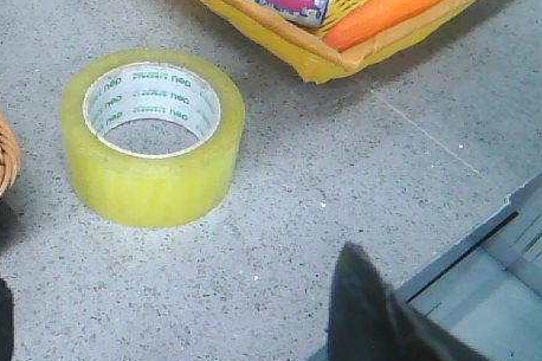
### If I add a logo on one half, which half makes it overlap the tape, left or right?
left

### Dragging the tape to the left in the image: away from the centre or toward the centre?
away from the centre

